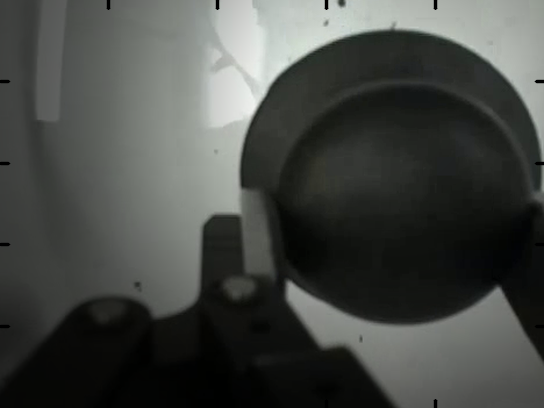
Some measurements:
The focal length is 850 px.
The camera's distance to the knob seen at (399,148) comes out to 6.0 in.
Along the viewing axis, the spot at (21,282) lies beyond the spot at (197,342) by 7.0 in.
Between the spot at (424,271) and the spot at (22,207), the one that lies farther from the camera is the spot at (22,207).
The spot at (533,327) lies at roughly 6.3 in from the camera.
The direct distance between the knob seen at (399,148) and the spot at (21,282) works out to 7.5 in.
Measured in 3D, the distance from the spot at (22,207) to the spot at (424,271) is 7.1 in.
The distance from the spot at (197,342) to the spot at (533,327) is 2.7 in.
